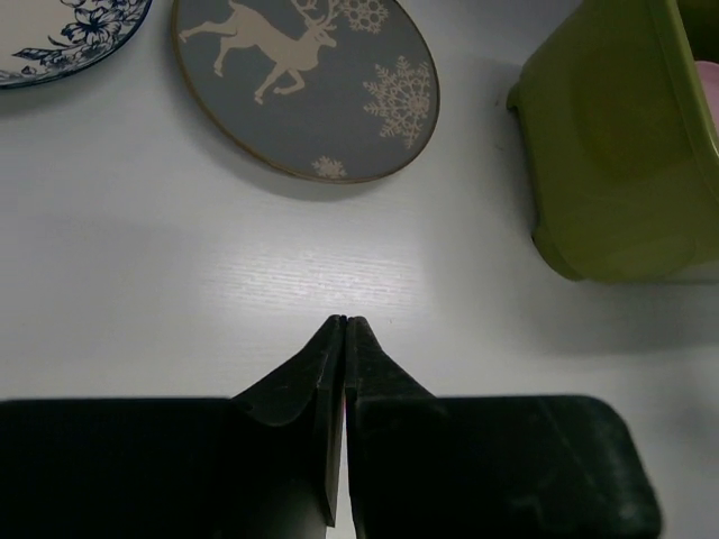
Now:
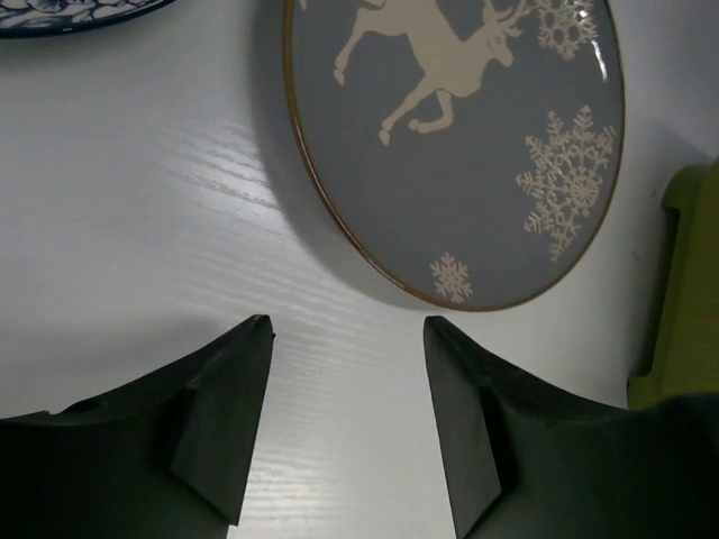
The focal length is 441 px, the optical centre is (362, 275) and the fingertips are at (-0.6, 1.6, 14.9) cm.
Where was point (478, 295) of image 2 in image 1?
[350, 174]
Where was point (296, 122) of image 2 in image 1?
[199, 101]
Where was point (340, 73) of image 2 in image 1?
[219, 71]
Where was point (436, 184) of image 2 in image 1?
[304, 120]
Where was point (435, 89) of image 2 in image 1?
[286, 69]
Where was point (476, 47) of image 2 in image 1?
[307, 41]
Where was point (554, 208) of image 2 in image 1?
[400, 119]
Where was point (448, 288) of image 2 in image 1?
[328, 173]
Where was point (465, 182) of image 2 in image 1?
[325, 115]
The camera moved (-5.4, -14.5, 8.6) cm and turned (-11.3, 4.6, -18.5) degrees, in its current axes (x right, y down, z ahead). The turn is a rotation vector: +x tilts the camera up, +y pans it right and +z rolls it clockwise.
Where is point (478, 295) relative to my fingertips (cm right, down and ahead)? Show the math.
Same point in image 1: (350, 174)
Lens distortion: small
Without the rotation = (350, 174) rotated by (11.3, -4.6, 18.5) degrees = (363, 74)
Parallax in y = 74 - 295 = -221 px
Pixels from centre = 74 - 275 = -201 px
Depth = (focal length · move down - pixels from centre · move ahead) / parallax = (441 · (-14.5) - (-201) · 8.6) / (-221) = (-6394.5 - (-1728.6)) / (-221) = -4665.9 / (-221) = 21.1 cm
Right of the camera = (x - centre x) · depth / focal length = (478 - 362) · 21.1 / 441 = 5.6 cm
Down from the camera = (y - centre y) · depth / focal length = (295 - 275) · 21.1 / 441 = 1.0 cm
Offset = (right, down, depth) - fingertips = (5.6, 1.0, 21.1) - (-0.6, 1.6, 14.9) = (6.2, -0.6, 6.2) cm
Between the fingers? no
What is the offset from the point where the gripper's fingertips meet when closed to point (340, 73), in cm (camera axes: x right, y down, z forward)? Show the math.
Same point in image 1: (219, 71)
Lens distortion: small
Without the rotation = (219, 71) rotated by (11.3, -4.6, 18.5) degrees = (257, -102)
Parallax in y = -102 - 73 = -175 px
Pixels from centre = -102 - 275 = -377 px
Depth = (focal length · move down - pixels from centre · move ahead) / parallax = (441 · (-14.5) - (-377) · 8.6) / (-175) = (-6394.5 - (-3242.2)) / (-175) = -3152.3 / (-175) = 18.0 cm
Right of the camera = (x - centre x) · depth / focal length = (340 - 362) · 18.0 / 441 = -0.9 cm
Down from the camera = (y - centre y) · depth / focal length = (73 - 275) · 18.0 / 441 = -8.2 cm
Offset = (right, down, depth) - fingertips = (-0.9, -8.2, 18.0) - (-0.6, 1.6, 14.9) = (-0.3, -9.8, 3.1) cm
Between the fingers? no
